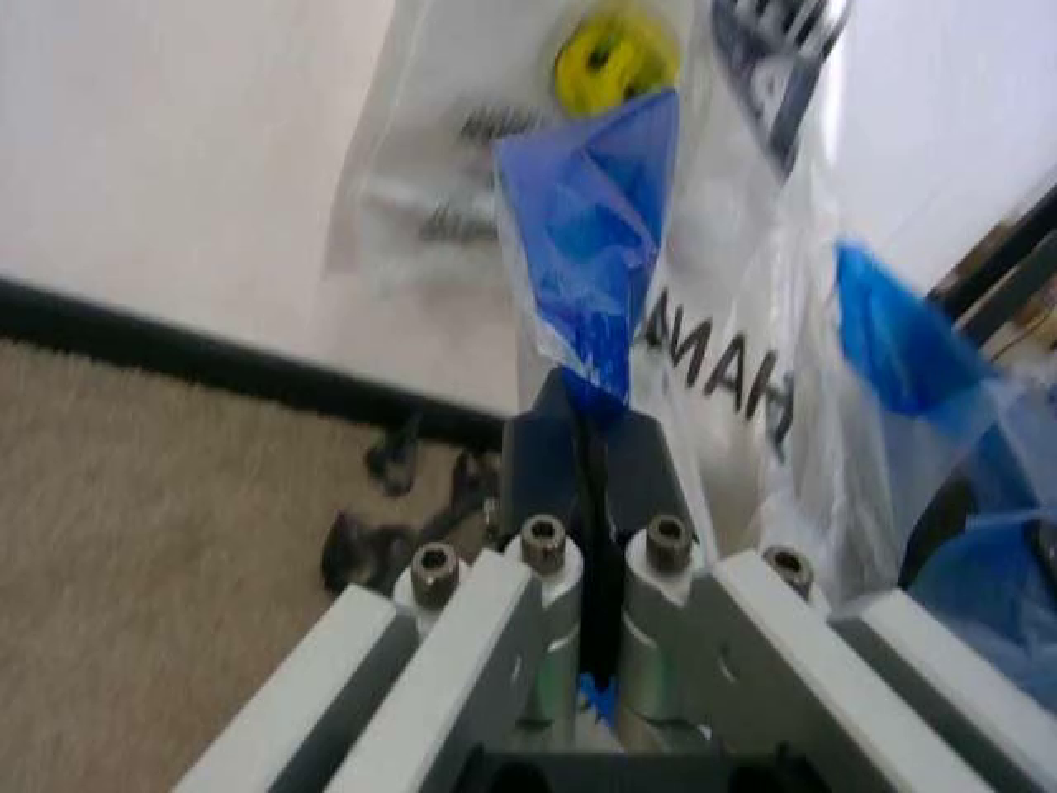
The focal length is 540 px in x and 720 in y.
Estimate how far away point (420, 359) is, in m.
0.551
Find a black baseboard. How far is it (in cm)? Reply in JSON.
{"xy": [38, 318], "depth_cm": 44.0}
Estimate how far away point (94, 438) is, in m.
0.444
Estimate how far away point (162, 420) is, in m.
0.479
